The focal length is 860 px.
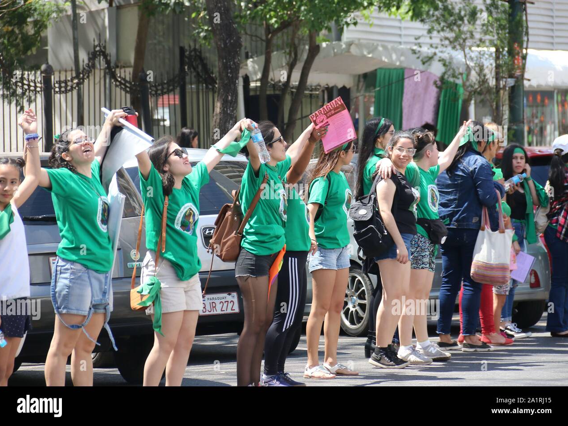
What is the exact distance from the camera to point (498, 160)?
9984mm

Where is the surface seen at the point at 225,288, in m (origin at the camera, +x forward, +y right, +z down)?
(6.57, -0.45, 0.57)

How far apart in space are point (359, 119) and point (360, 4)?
4.16 metres

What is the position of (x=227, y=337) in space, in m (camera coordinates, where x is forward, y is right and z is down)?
(9.16, -0.60, 1.33)

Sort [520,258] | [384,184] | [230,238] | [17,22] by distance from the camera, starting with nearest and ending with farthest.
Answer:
[230,238], [384,184], [520,258], [17,22]

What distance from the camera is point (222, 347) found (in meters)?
8.54

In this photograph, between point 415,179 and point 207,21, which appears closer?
point 415,179

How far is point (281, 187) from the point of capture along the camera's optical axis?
560 centimetres

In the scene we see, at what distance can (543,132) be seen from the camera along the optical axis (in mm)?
19108

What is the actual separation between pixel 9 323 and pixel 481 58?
11303mm

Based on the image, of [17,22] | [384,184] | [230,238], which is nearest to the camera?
[230,238]

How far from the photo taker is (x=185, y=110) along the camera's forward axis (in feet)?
50.6

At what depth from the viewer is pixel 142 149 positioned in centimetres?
477

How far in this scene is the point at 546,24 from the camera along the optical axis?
21.2m

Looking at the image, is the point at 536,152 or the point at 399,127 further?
the point at 399,127

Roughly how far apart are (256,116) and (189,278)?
37.1 ft

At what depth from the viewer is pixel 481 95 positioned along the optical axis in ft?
47.8

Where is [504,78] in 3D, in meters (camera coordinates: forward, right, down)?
(13.91, 3.57, -2.18)

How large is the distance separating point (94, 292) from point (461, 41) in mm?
11593

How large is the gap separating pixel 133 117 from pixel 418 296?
311 centimetres

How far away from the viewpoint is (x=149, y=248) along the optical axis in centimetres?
502

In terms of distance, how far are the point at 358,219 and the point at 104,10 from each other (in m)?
11.3
